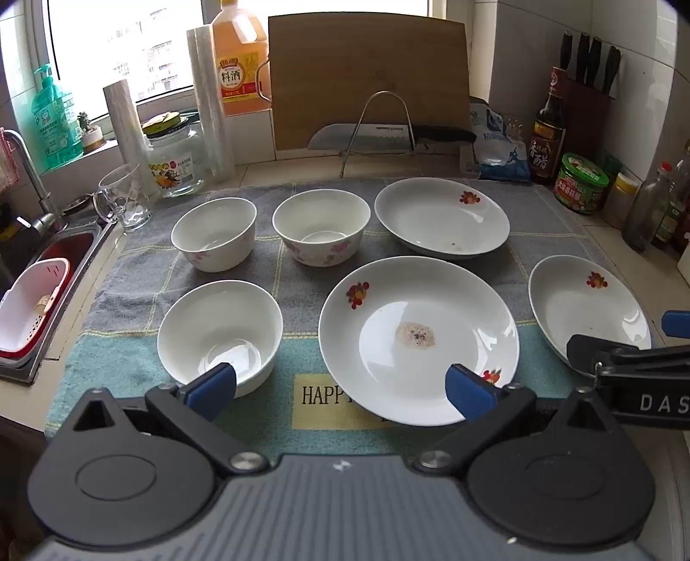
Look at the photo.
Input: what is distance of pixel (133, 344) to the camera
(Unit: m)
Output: It's 0.30 meters away.
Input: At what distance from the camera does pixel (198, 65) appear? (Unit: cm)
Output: Looks like 39 centimeters.
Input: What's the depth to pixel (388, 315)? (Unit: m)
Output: Estimated at 0.31 meters.
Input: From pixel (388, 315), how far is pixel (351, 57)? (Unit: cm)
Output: Close to 43 centimeters.
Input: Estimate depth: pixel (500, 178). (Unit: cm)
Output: The camera is 52 centimeters from pixel (500, 178).
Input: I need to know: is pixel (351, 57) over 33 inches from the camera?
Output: no
